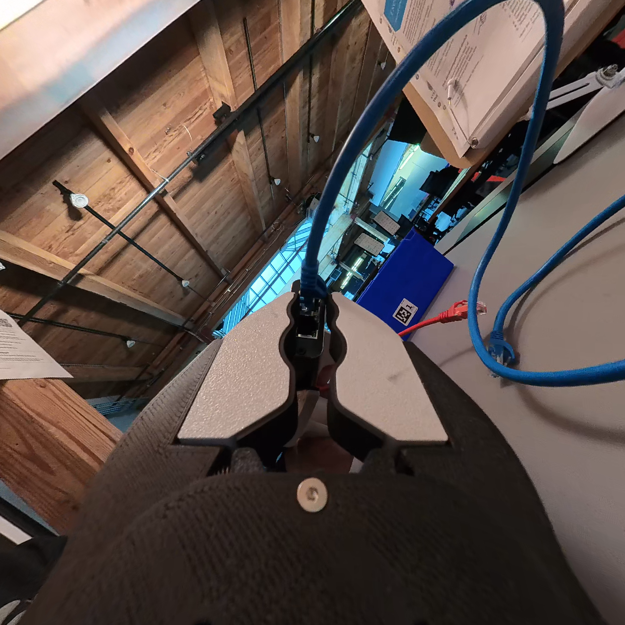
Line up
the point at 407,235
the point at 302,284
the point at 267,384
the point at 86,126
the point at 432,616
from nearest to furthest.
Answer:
the point at 432,616 < the point at 267,384 < the point at 302,284 < the point at 407,235 < the point at 86,126

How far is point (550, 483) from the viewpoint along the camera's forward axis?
11.1cm

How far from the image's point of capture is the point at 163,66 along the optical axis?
2.377 meters

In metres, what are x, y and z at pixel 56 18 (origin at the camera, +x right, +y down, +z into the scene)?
(-1.289, -1.479, 1.319)

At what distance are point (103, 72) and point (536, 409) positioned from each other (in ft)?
6.263

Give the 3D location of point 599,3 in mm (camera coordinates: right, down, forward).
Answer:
(224, -242, 205)

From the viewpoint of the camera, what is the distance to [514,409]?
0.153 metres

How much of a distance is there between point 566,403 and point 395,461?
12.3 cm

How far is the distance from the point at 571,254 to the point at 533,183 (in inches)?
11.53

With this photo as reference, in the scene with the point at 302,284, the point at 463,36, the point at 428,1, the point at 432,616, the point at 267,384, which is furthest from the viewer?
the point at 428,1

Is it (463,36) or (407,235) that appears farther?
(407,235)

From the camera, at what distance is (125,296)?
3.307 metres

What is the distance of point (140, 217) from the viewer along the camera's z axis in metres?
3.143

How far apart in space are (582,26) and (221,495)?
0.403 metres

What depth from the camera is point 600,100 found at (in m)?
0.350

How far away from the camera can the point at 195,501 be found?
49 millimetres

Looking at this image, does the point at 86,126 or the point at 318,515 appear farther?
the point at 86,126

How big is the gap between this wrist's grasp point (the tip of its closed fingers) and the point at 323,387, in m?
0.128

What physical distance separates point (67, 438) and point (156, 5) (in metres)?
1.881

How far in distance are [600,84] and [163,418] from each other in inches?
22.84

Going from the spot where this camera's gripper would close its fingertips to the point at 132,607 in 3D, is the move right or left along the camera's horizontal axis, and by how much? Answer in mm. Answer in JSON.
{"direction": "left", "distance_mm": 26}

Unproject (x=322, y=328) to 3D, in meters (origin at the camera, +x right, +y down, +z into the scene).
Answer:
(0.005, 0.008, 0.131)

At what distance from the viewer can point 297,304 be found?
0.122 m

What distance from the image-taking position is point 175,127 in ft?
9.277

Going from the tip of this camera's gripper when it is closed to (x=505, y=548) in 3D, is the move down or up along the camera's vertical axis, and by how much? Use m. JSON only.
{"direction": "down", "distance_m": 0.047}

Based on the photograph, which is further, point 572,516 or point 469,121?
point 469,121

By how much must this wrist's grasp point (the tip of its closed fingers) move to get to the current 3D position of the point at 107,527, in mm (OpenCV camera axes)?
(-38, 48, -96)
